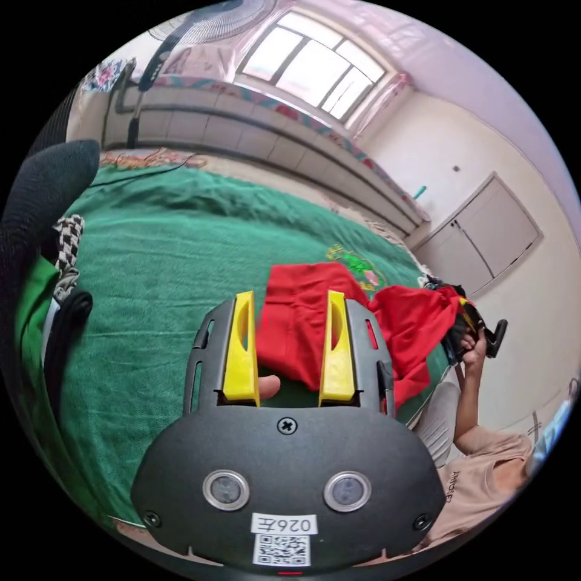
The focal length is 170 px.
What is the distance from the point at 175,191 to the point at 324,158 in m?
1.490

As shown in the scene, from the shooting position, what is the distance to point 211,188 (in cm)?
45.3

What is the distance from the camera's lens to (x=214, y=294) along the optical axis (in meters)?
0.316

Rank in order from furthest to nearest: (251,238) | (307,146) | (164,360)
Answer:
(307,146) → (251,238) → (164,360)

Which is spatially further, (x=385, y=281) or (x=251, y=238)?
(x=385, y=281)

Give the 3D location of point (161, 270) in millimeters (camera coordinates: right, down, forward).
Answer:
(-260, -51, 280)

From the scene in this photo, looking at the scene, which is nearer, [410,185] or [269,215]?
[269,215]

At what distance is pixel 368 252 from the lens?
0.826 m

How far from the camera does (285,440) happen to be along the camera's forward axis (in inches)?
1.65

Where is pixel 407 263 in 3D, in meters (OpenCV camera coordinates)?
(0.896, -0.255, 1.128)

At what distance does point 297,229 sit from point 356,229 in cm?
42.4

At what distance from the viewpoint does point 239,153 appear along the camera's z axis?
1.072 metres

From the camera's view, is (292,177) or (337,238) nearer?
(337,238)

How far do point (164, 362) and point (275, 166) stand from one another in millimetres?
1662

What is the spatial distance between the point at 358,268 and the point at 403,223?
2.728 metres

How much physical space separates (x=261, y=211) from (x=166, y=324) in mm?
464

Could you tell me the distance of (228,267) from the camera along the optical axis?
363mm

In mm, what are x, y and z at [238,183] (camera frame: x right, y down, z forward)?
(-203, -431, 551)

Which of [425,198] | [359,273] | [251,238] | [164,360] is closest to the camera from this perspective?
[164,360]

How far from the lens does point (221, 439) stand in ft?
0.133

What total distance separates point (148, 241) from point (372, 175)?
7.102 ft

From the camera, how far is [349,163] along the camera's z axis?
1.367 meters

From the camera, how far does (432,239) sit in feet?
7.989
